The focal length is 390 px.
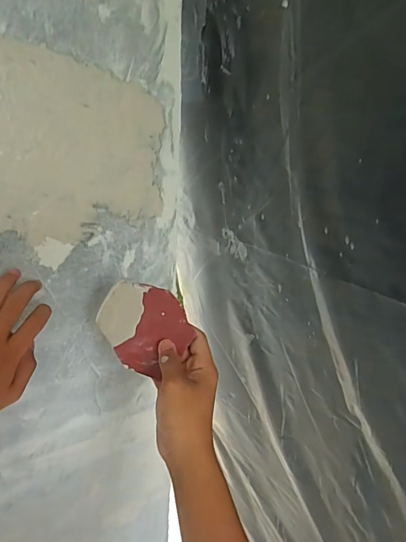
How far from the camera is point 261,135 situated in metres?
0.484

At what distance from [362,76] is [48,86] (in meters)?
0.294

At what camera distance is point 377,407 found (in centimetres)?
47.7

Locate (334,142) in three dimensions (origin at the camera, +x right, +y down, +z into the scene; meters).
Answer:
(0.134, -0.131, 0.405)

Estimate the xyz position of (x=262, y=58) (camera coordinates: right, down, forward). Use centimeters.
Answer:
(6.6, -23.6, 44.1)

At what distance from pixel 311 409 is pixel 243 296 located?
0.667 feet

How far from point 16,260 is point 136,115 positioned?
0.676 feet

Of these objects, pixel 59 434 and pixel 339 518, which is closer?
pixel 59 434

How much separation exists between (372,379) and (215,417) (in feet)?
1.560

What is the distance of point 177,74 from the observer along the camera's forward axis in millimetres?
450

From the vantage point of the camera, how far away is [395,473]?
1.635 ft

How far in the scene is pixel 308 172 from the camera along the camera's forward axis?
0.444 meters

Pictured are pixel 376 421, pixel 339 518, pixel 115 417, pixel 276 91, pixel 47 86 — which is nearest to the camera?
pixel 47 86

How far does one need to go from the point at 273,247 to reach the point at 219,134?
170mm

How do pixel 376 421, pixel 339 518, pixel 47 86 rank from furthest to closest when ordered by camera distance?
1. pixel 339 518
2. pixel 376 421
3. pixel 47 86

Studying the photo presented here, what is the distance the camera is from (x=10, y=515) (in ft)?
1.595

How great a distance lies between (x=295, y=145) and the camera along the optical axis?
44.6 centimetres

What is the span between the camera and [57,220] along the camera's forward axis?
418mm

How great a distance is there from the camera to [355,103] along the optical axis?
14.59 inches

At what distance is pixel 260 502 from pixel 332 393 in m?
0.489

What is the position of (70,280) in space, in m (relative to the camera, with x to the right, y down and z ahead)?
(-0.154, 0.011, 0.447)
